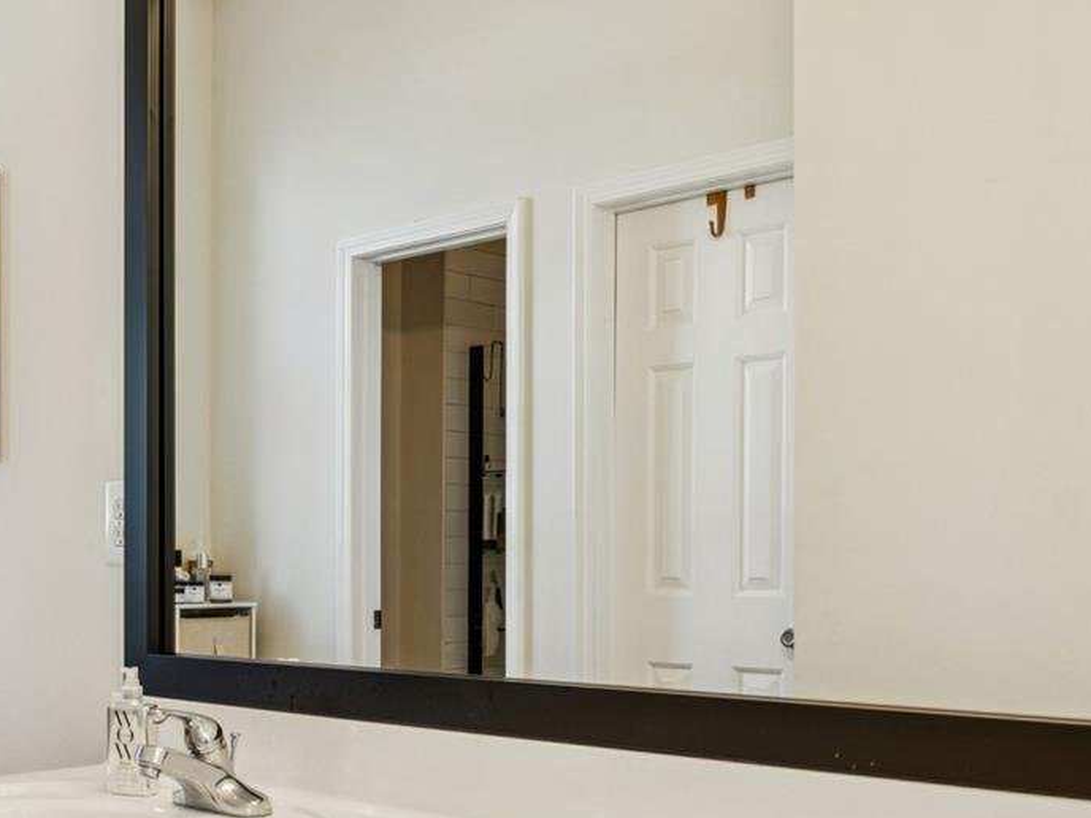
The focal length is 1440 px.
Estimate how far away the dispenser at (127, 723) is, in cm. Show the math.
Edge pixels: (130, 666), (131, 795)
Physical size: about 15.9 cm
Size in pixels = sqrt((131 - 130)^2 + (795 - 666)^2) = 129 px
Depth = focal length * physical size / size in pixels = 1440 * 15.9 / 129 = 177.5 cm
